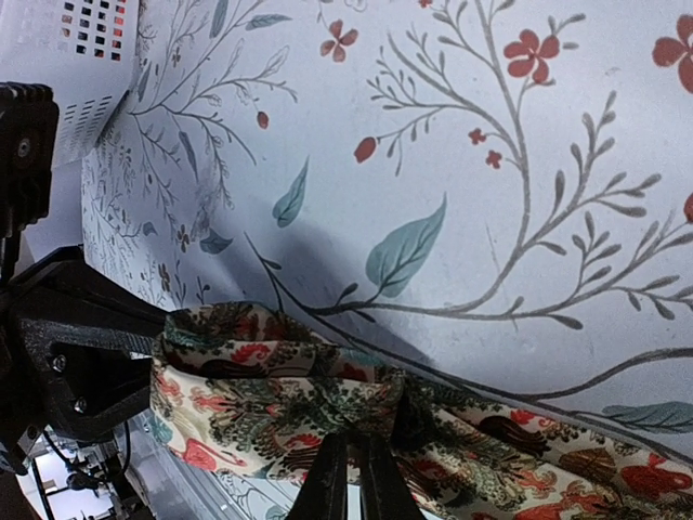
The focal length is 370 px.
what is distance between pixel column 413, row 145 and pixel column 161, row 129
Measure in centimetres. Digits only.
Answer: 17.0
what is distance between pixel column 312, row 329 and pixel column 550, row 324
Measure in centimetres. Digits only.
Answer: 7.7
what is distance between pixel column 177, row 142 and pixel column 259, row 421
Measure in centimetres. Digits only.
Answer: 15.4
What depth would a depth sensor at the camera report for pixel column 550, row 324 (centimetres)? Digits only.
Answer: 7.1
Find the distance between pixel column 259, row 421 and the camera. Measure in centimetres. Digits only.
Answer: 8.6
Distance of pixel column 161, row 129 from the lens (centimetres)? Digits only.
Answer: 19.1
